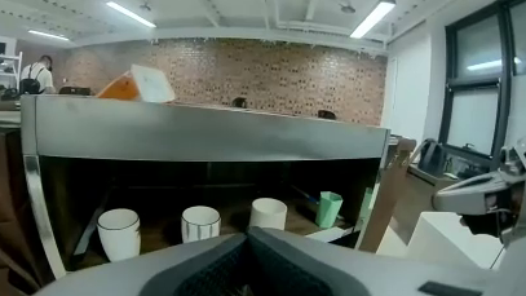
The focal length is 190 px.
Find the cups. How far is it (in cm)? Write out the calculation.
Pixel: (200, 221)
Edges: (181, 224), (220, 224)
Apparent span = 220 - 181 = 39 px
Real span ≈ 7.3 cm
Depth = focal length * real span / apparent span = 190 * 7.3 / 39 = 35.6 cm
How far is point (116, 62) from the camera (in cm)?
385.0
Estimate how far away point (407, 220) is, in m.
1.568
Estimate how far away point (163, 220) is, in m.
0.475
